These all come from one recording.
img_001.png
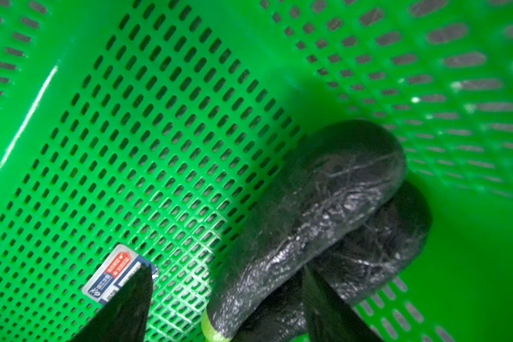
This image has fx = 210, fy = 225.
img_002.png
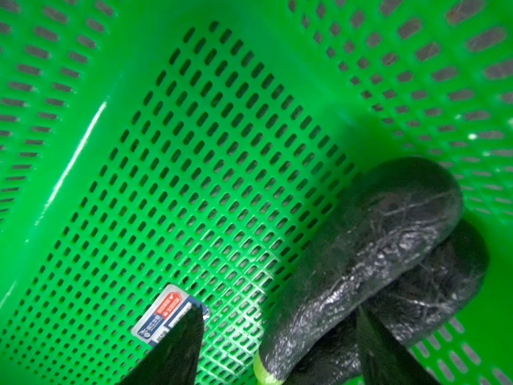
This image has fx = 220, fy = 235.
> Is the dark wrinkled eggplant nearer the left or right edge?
right
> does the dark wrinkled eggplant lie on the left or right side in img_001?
right
